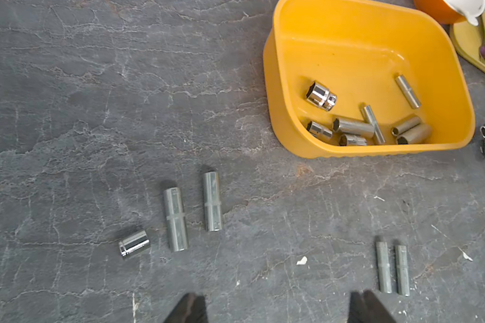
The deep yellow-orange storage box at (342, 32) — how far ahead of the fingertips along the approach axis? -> 336 millimetres
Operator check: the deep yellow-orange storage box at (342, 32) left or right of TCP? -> right
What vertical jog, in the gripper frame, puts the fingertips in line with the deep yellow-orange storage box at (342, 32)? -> up by 3 millimetres
